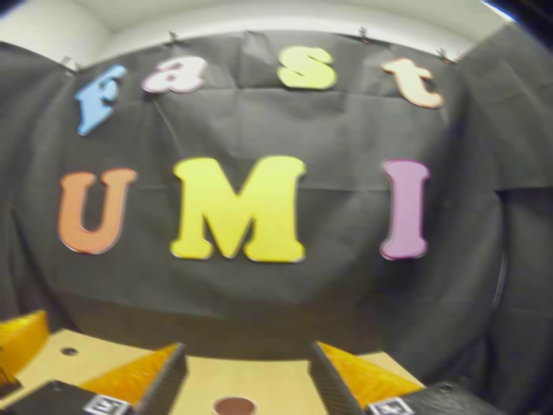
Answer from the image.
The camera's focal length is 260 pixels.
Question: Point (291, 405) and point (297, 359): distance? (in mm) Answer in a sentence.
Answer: It's about 215 millimeters.

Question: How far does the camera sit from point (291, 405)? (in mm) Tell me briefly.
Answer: Roughly 377 millimeters.

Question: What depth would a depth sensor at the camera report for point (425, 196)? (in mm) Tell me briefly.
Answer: 647 millimeters, roughly.

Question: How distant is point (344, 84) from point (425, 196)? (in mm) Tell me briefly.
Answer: approx 463 millimeters

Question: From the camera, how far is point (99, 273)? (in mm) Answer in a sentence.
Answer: I'd estimate 610 millimeters.

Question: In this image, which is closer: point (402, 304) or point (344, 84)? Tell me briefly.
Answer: Closer: point (402, 304)

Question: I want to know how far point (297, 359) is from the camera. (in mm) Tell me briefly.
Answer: Depth: 590 millimeters.

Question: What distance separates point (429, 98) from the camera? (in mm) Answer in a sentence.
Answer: The camera is 723 millimeters from point (429, 98).

